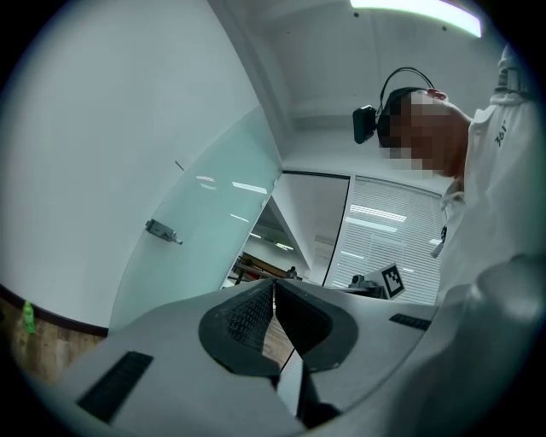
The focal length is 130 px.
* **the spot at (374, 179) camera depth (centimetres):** 120.2
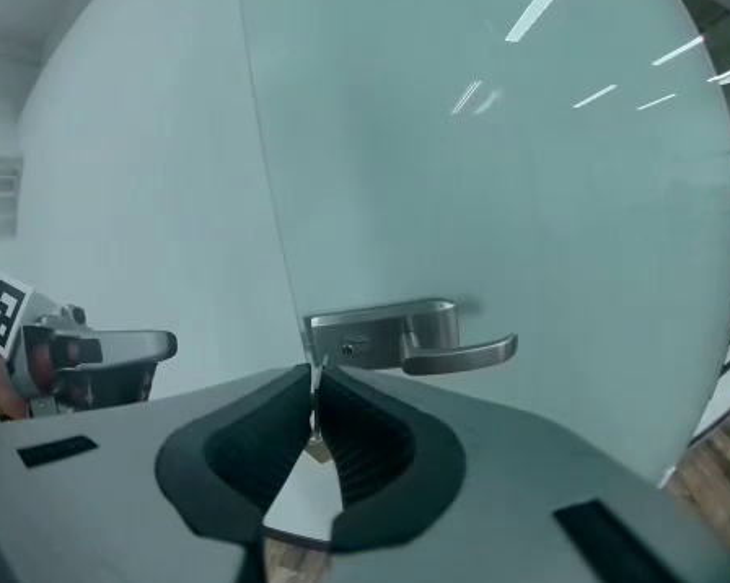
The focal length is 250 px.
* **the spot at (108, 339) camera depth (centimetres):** 12.4
